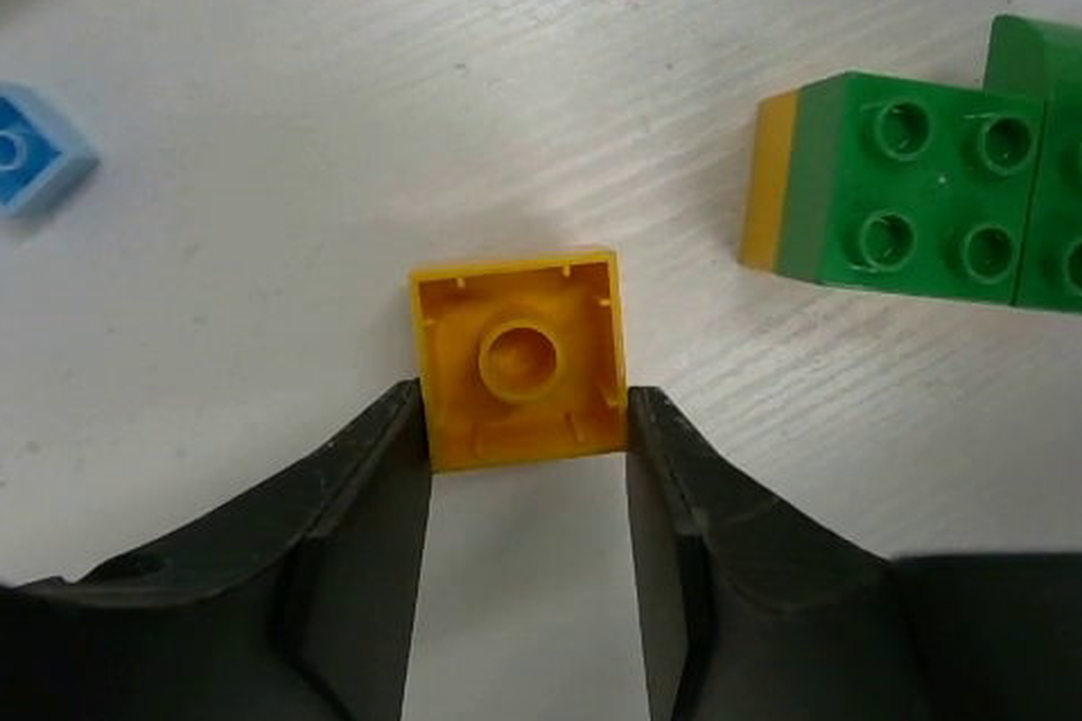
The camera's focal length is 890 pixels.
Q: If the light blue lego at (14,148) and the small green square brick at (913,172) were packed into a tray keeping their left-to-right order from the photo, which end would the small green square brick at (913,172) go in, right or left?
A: right
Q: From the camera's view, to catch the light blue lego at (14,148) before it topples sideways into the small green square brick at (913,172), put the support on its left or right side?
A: right
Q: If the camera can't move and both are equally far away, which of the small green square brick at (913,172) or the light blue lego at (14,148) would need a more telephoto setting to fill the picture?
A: the light blue lego
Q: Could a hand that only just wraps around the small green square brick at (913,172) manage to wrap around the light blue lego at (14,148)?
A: yes
